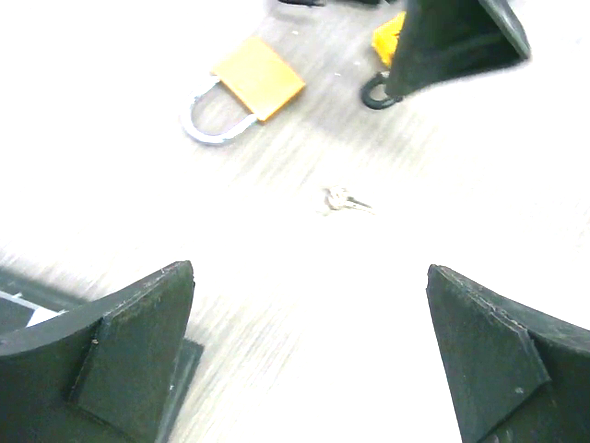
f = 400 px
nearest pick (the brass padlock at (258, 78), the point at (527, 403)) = The point at (527, 403).
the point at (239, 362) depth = 300 millimetres.
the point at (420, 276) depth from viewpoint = 312 millimetres.
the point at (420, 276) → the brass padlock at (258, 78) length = 211 millimetres.
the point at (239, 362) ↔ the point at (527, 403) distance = 249 millimetres.
